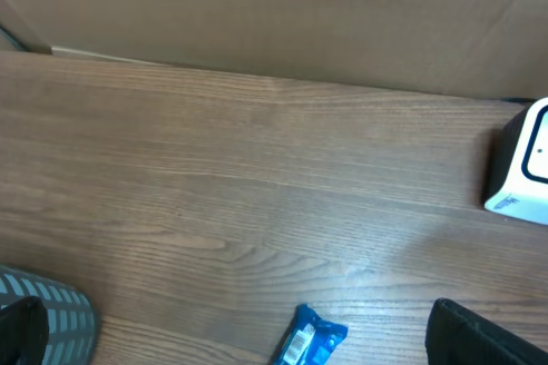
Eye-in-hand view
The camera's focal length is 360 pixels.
**The white barcode scanner near [537, 190], left of the hand or right of it?**
Right.

**Distance from the jaw tips to the white barcode scanner near [537, 190] along the approach axis?**
0.279 m.

